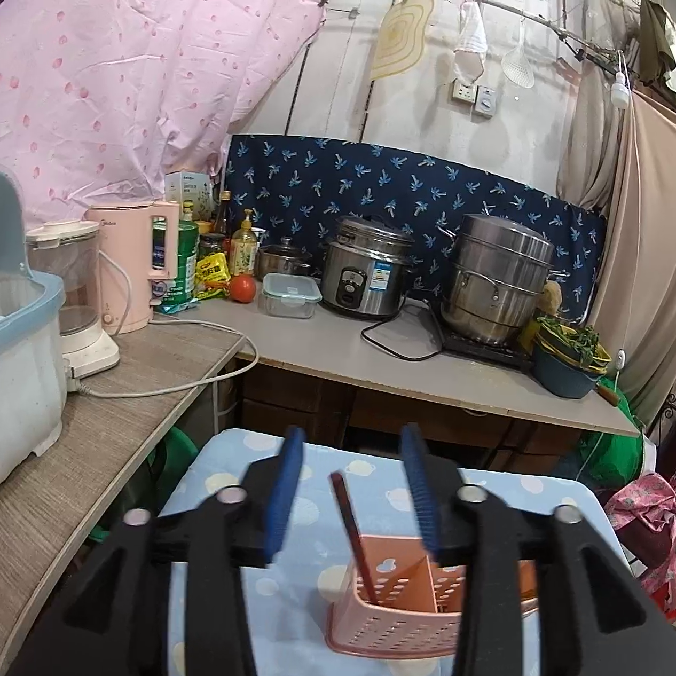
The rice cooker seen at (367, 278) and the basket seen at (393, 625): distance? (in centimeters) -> 77.7 centimeters
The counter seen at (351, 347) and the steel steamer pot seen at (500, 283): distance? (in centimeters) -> 39.8 centimeters
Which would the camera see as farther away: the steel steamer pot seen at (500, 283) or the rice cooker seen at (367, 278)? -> The rice cooker
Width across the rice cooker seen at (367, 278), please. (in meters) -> 0.242 meters
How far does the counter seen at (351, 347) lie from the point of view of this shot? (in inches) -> 29.0 inches
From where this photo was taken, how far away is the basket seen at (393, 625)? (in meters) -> 0.164 meters
